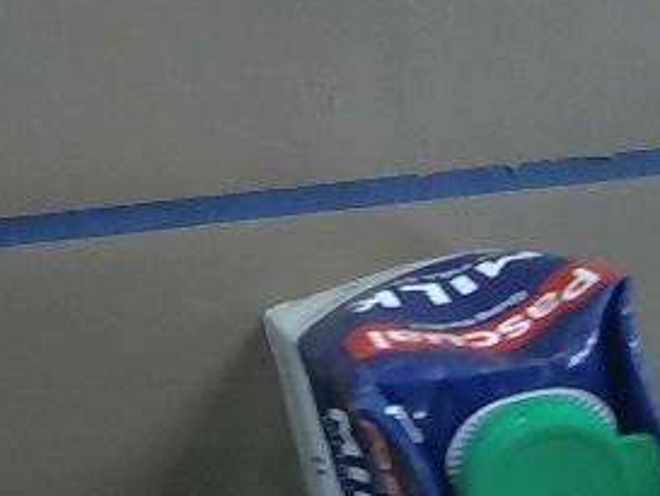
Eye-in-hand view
Give me the depth of point 180,470. Round it.
Answer: Around 15 in.
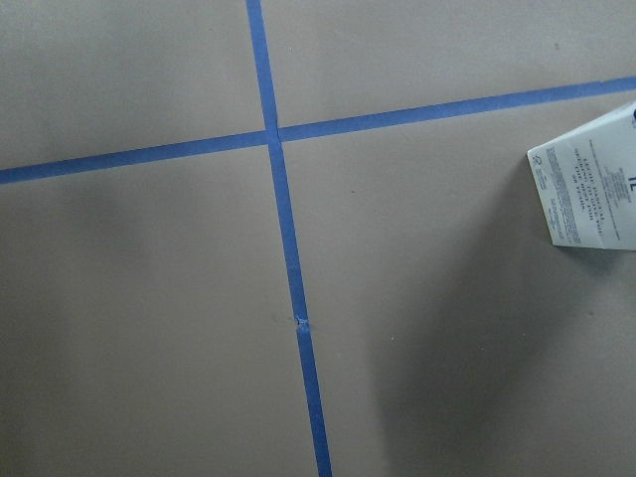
Give me the depth of point 90,91. Round it.
Answer: Around 13 in.
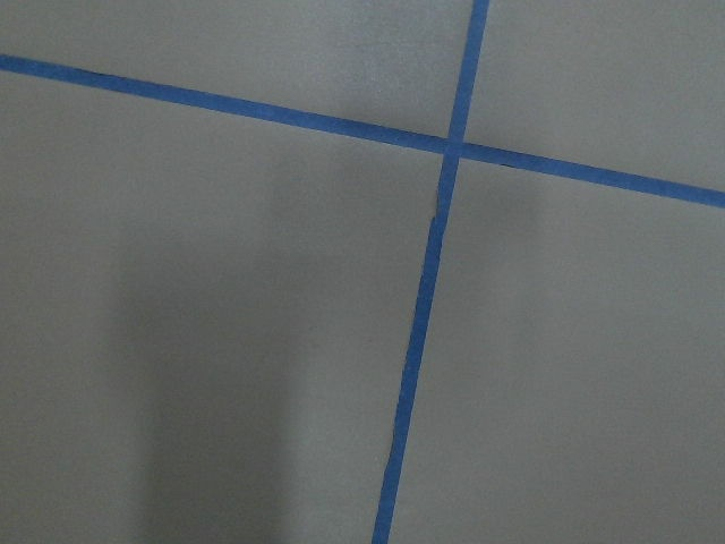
Give me the depth of point 86,269. Round it.
Answer: Around 13 in.
